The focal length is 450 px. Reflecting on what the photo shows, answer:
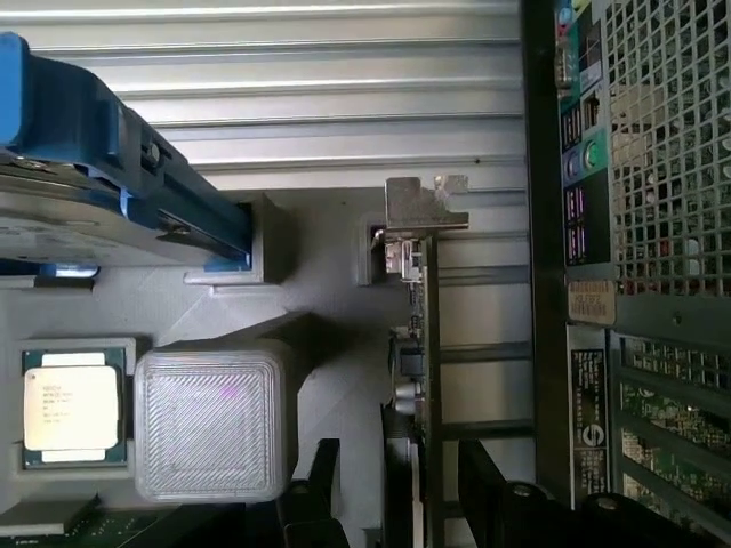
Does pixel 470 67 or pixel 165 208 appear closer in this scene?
pixel 165 208

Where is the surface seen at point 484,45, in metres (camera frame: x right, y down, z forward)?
(0.063, -0.123, 0.233)

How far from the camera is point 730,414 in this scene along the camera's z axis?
0.449ft

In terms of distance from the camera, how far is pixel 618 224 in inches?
6.64

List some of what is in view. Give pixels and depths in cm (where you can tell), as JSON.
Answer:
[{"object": "ribbed grey block", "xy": [211, 422], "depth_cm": 8.0}, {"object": "CPU chip", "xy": [70, 405], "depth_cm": 20.2}, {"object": "gpu", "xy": [417, 332]}, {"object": "grey holder", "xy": [308, 263], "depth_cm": 22.3}]

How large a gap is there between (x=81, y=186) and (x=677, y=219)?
161 millimetres

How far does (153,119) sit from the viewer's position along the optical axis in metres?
0.23

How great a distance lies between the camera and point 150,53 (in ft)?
0.75

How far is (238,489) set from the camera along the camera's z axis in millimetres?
80

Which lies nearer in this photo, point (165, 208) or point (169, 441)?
point (169, 441)

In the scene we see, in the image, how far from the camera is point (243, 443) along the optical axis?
8.0 cm

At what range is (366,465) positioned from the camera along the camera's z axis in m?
0.22

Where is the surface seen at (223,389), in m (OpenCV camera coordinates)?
(-0.025, 0.020, 0.080)

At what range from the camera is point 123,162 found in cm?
8.2

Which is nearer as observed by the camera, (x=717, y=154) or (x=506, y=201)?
(x=717, y=154)

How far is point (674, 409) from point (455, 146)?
0.16m

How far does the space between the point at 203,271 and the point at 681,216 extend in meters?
0.18

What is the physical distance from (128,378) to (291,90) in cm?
16.3
